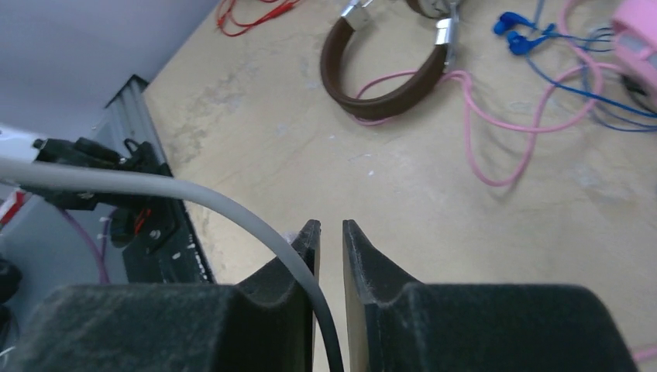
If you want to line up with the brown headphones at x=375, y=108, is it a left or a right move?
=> Right.
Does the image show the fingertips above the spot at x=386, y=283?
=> Yes.
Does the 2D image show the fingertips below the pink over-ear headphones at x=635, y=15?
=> Yes.
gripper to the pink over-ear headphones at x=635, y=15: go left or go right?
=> Right.
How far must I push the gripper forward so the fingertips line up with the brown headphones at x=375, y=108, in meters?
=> About 0.198 meters.
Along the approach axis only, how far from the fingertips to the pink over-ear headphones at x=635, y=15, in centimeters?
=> About 12.3 centimeters.
